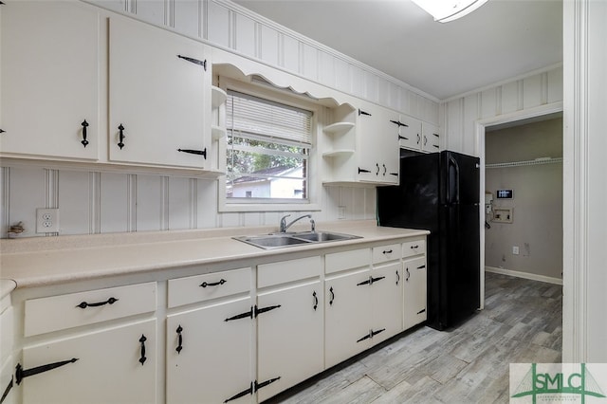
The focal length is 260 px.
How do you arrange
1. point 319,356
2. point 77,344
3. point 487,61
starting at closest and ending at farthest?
point 77,344 < point 319,356 < point 487,61

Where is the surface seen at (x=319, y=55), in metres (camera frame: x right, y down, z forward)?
(0.14, -1.29, 2.29)

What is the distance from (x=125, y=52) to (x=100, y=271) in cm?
106

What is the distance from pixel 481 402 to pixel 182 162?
2240 mm

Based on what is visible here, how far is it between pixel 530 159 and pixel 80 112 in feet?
17.1

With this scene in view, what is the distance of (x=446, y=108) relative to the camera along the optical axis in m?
3.39

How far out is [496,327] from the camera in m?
2.47

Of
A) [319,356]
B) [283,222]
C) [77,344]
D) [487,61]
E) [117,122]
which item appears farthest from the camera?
[487,61]

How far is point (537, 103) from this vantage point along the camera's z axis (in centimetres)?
268

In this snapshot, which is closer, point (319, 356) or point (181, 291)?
point (181, 291)

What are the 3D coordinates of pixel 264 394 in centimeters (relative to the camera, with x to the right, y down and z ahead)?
(-22, 107, 144)

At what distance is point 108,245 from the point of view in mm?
1465

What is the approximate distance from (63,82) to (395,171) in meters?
2.51

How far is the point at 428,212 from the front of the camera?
2484mm

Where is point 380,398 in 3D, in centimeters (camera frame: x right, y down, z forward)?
(47, 119, 157)

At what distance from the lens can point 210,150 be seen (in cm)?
156

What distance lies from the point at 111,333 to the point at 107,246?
0.60 meters

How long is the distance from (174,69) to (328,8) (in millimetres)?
1164

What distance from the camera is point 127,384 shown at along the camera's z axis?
3.55 ft

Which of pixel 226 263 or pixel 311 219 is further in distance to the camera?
pixel 311 219

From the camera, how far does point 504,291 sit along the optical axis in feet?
11.2

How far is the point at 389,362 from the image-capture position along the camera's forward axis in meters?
1.93

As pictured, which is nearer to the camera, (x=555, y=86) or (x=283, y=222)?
(x=283, y=222)
